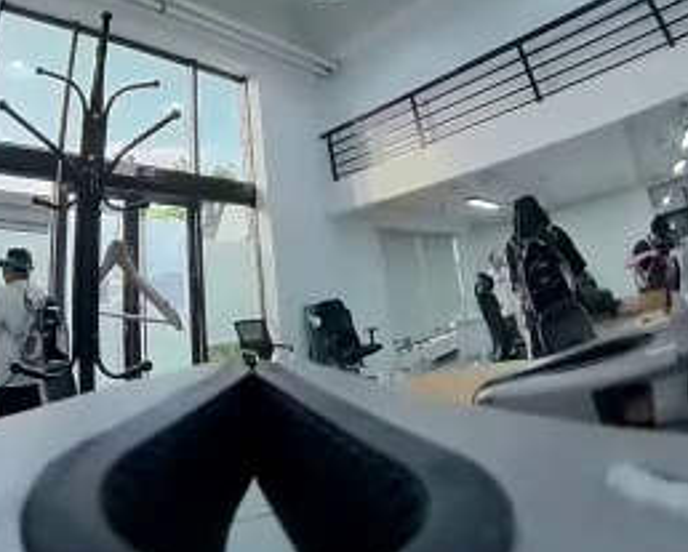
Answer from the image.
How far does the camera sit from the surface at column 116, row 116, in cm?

371.0

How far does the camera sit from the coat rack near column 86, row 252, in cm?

67.6

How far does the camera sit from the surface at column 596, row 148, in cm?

421.8

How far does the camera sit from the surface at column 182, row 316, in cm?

434.9

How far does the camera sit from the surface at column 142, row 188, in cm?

395.8

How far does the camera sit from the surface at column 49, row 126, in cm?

313.5

